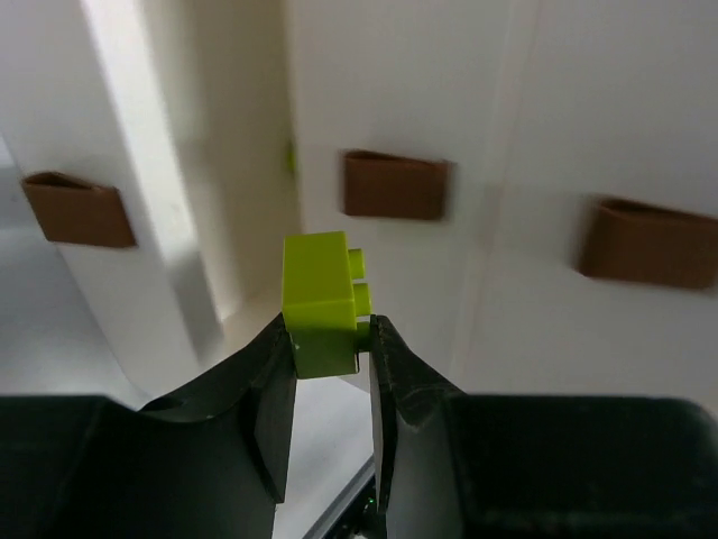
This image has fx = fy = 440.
**Question:** Report the depth value at the point at x=353, y=438. Report lengths in cm.
**Answer:** 55.6 cm

**Question:** Please compute the straight-line distance between the point at x=123, y=258 and the point at x=136, y=256. Report lengths in cm.
**Answer:** 0.9 cm

**Question:** Please tell me the depth of the point at x=123, y=258 as seen from the camera. Report lengths in cm.
**Answer:** 15.1 cm

